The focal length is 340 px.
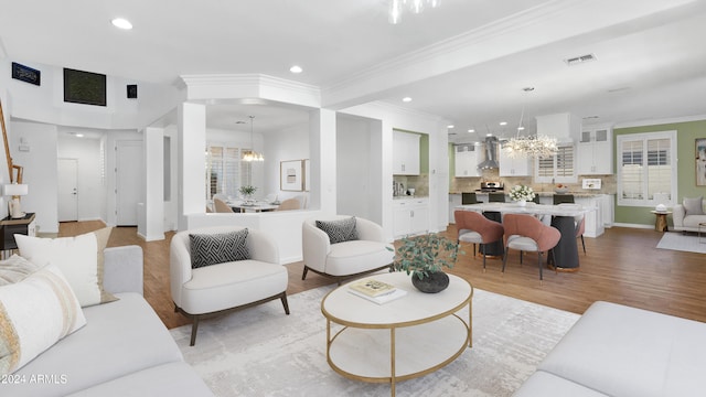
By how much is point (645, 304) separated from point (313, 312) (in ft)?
10.3

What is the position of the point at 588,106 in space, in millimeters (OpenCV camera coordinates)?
(4447, -1739, 6484)

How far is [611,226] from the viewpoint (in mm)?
8492

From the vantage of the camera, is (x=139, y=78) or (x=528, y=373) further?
(x=139, y=78)

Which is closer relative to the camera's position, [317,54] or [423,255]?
[423,255]

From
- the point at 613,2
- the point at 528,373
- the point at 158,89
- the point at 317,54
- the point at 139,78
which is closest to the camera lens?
the point at 528,373

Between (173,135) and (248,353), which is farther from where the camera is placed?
(173,135)

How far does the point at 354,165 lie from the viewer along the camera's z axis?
714cm

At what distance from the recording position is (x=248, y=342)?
254 cm

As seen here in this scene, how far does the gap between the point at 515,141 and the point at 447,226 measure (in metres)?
2.84

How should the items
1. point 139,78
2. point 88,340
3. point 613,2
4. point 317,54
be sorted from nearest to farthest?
point 88,340
point 613,2
point 317,54
point 139,78

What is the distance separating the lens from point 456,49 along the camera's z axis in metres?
3.50

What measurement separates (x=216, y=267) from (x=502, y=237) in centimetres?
390

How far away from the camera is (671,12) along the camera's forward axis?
237 centimetres

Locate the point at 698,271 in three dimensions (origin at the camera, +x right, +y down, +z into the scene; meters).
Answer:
(4.36, 0.92, 4.33)

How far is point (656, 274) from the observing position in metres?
4.27

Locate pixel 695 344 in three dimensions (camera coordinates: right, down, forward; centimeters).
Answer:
(147, 63, 147)

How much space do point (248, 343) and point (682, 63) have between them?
5.68 m

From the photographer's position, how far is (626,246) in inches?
238

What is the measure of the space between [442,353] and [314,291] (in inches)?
70.4

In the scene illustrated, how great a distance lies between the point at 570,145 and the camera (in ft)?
28.8

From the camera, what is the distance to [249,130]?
9.57 metres

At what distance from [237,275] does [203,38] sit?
2386mm
